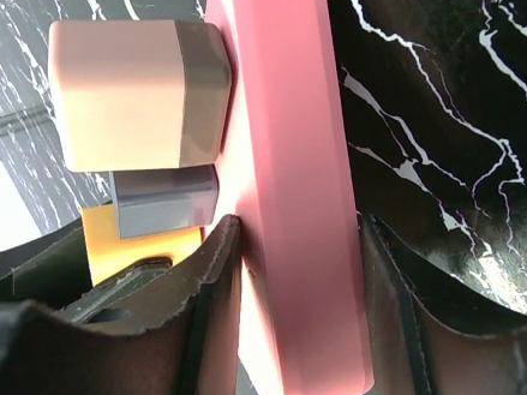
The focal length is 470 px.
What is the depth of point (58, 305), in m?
0.226
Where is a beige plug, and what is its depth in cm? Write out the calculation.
Location: (126, 93)
Opposite edges: (52, 96), (229, 96)
Span in the image = 229 − 52 = 177 px
Actual span ≈ 4.4 cm
Depth = focal length × actual span ÷ span in the image = 470 × 4.4 ÷ 177 = 11.7 cm
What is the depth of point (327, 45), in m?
0.129
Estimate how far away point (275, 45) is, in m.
0.125
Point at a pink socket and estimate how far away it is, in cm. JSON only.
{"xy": [291, 171], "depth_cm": 12.6}
